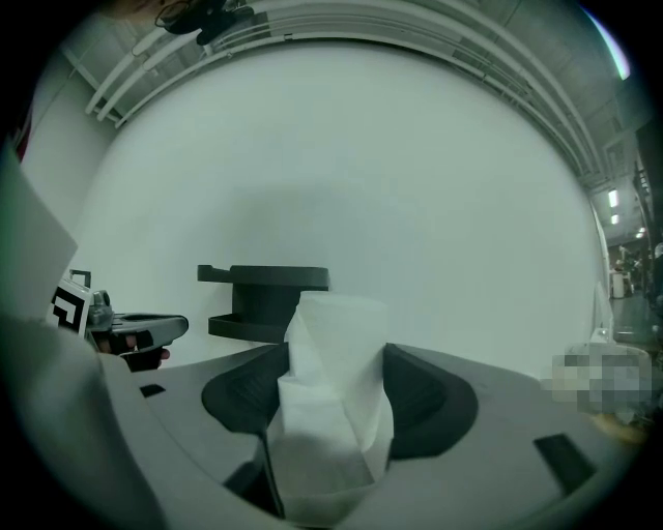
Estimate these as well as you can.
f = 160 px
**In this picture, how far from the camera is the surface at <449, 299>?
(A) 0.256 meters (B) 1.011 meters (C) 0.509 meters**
A

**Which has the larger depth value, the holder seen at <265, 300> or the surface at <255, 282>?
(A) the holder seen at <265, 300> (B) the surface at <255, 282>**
A

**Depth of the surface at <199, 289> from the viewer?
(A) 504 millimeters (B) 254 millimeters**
B

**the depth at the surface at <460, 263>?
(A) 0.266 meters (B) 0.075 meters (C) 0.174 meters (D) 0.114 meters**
A

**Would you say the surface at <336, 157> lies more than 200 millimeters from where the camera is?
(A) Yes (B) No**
A

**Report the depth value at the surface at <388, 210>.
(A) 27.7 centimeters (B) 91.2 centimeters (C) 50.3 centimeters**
A

